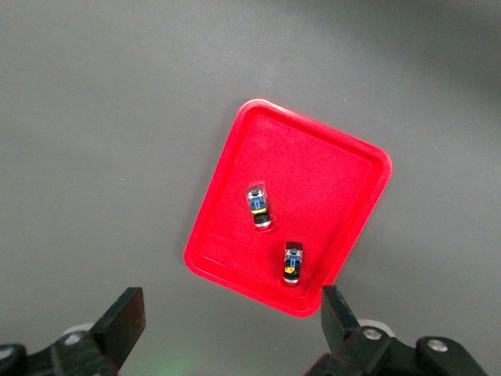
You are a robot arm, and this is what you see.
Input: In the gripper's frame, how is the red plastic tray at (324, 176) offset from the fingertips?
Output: right by 5.2 in / up by 2.2 in / forward by 14.2 in
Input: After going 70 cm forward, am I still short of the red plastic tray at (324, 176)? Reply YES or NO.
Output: NO
